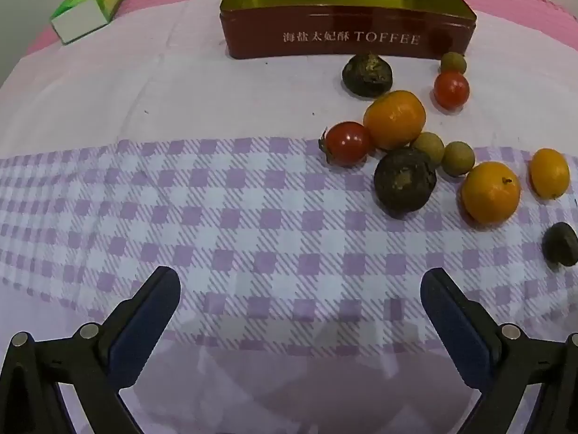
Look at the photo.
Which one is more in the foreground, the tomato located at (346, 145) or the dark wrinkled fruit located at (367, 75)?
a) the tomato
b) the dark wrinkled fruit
a
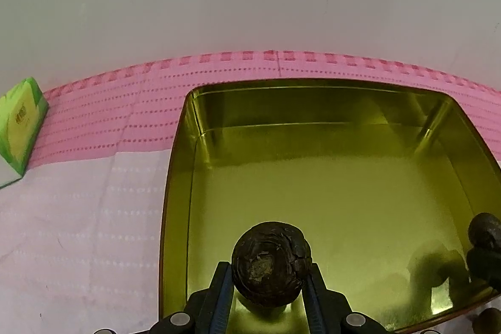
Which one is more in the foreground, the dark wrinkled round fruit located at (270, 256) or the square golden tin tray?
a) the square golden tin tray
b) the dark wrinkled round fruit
b
